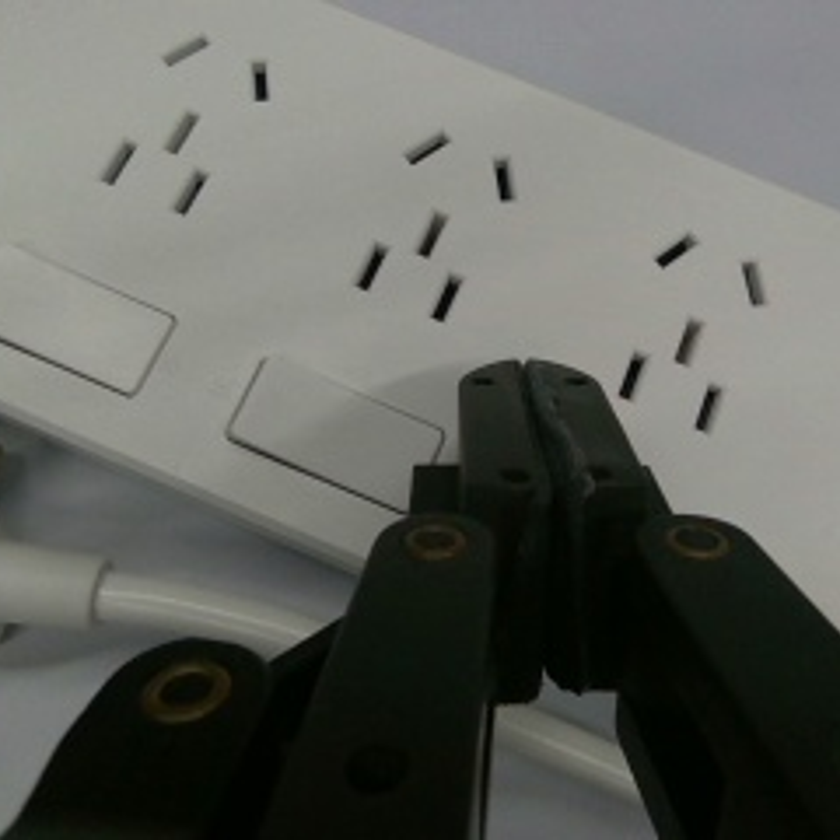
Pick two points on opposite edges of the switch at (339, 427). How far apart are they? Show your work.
True size ≈ 1.3 cm
Edges: (318, 476), (355, 393)
Size in the image = √((355 − 318)² + (476 − 393)²) = 91 px
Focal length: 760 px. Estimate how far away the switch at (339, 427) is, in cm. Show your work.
Distance = focal length × true size ÷ size in the image = 760 × 1.3 ÷ 91 = 10.9 cm
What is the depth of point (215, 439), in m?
0.11
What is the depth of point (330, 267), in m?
0.12
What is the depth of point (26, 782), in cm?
11.8
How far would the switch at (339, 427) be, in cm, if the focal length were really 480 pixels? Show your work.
Distance = focal length × true size ÷ size in the image = 480 × 1.3 ÷ 91 = 6.9 cm
